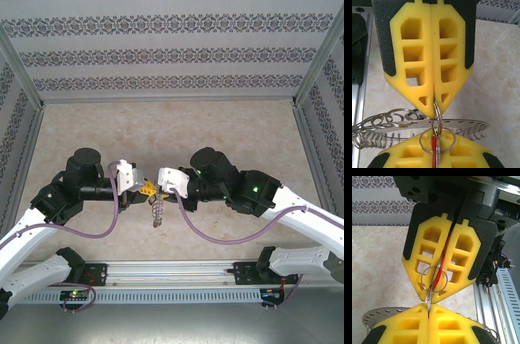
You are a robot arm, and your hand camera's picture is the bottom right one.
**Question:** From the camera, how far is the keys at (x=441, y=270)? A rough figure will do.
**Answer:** 0.09 metres

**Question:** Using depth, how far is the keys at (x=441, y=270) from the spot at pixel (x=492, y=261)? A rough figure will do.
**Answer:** 0.44 metres

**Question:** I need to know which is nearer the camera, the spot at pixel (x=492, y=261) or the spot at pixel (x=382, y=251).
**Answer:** the spot at pixel (x=492, y=261)

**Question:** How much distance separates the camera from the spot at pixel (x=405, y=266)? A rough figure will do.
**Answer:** 0.10 metres

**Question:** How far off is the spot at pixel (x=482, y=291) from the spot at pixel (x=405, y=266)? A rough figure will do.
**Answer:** 0.40 metres

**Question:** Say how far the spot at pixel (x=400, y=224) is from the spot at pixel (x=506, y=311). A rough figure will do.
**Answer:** 0.67 metres

